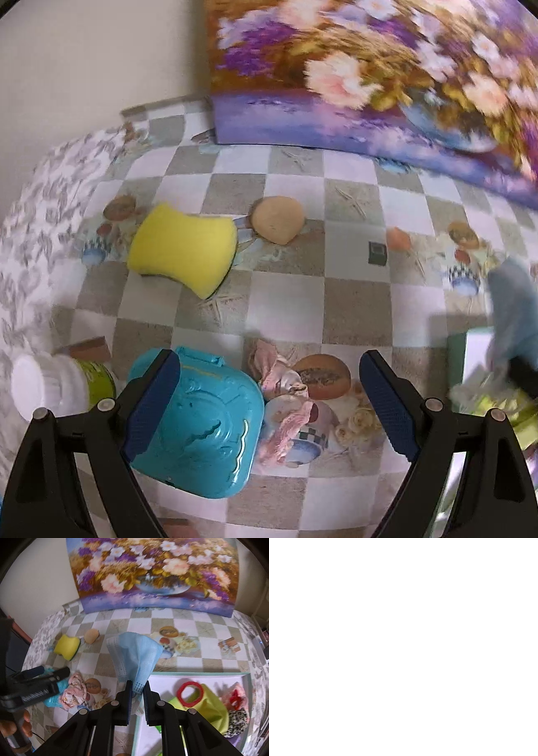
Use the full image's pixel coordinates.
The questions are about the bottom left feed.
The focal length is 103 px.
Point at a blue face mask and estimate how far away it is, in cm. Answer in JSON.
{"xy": [134, 653], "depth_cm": 11.2}
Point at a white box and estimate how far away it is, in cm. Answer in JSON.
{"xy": [198, 674], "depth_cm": 18.0}
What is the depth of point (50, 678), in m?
0.09
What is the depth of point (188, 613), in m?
0.28
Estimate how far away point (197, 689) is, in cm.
18.2
